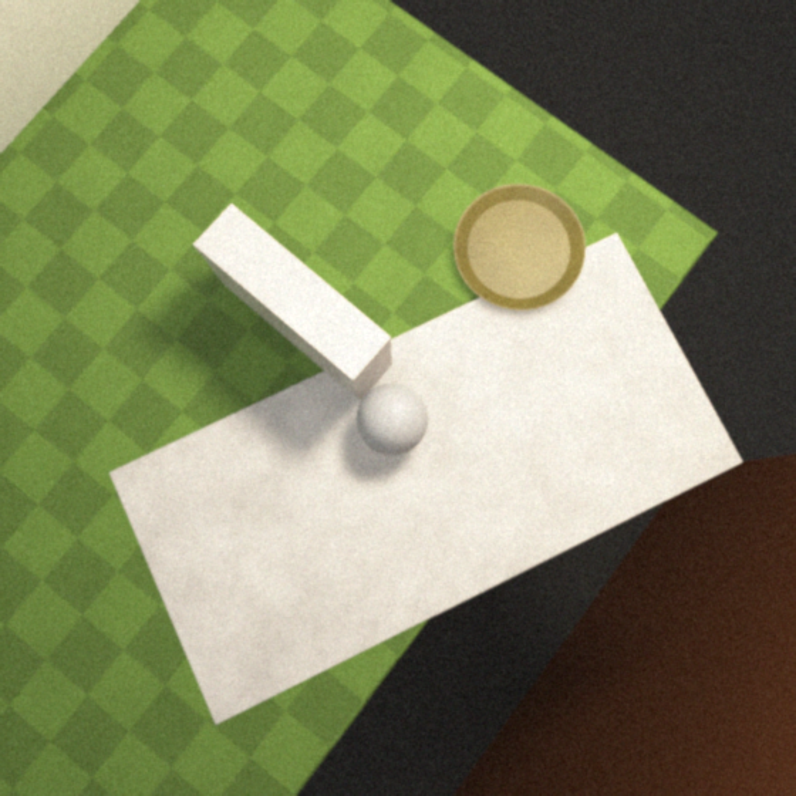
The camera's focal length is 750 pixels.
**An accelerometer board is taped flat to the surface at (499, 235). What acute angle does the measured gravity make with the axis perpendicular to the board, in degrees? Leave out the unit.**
0

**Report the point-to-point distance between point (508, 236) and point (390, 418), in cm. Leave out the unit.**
26

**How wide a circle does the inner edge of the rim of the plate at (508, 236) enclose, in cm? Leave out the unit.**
14

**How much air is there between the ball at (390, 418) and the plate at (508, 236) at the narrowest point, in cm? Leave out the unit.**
13

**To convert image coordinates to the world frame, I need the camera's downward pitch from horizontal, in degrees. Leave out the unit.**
81

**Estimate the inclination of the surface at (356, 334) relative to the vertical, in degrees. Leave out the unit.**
90

